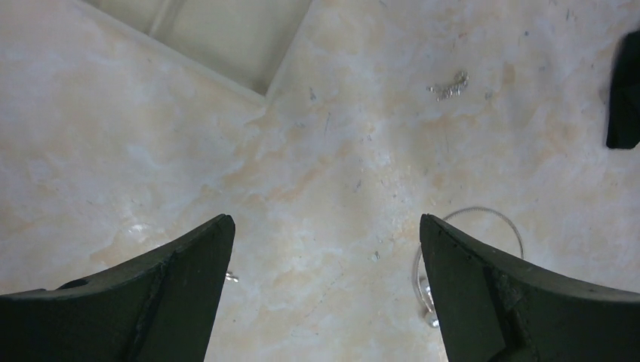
Prompt: Q: how far are the fingertips from the black cloth near (623, 133) in cm? A rough figure will do. Just the number.
Response: 32

